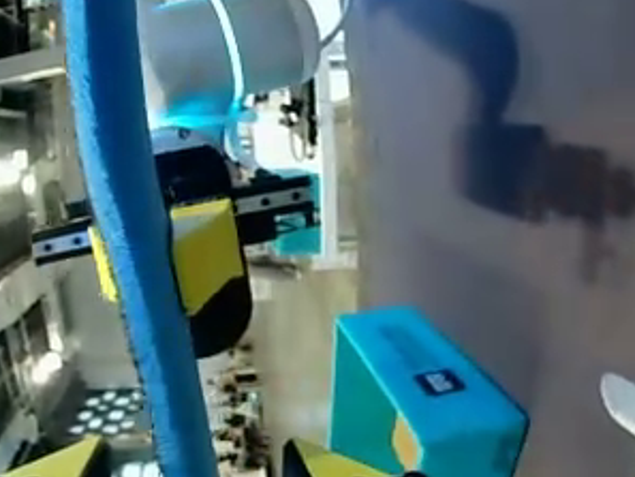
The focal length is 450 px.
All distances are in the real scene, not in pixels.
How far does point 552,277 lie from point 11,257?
27.877 feet

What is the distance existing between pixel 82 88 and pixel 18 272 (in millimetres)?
8563

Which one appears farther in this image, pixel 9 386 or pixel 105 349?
pixel 105 349

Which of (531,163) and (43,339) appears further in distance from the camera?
(43,339)

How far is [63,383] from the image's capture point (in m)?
7.907

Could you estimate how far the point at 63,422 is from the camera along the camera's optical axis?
7.462 meters

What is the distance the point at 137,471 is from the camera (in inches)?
281.94

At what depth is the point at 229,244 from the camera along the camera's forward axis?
0.468 feet

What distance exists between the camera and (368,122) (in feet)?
3.004

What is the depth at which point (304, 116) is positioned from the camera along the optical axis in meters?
1.547

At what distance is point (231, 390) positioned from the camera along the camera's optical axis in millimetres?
8419

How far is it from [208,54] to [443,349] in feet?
1.618

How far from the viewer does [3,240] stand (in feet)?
21.460

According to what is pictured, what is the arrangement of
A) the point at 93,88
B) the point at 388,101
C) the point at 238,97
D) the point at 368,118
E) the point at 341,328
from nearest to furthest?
the point at 93,88 → the point at 238,97 → the point at 341,328 → the point at 388,101 → the point at 368,118

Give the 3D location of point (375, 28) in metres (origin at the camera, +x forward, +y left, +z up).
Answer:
(0.799, -0.129, 0.395)

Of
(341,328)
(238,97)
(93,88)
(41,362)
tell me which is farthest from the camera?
(41,362)

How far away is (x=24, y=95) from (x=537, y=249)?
29.448 feet

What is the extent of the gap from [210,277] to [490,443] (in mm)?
436

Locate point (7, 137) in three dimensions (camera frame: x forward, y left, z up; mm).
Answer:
(6739, 5540, 1995)

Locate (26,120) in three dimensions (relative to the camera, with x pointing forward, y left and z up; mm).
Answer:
(7063, 5332, 2372)

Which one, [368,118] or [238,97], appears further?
[368,118]

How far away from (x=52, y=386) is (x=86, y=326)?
1552 millimetres

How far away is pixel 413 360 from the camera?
1.936 feet
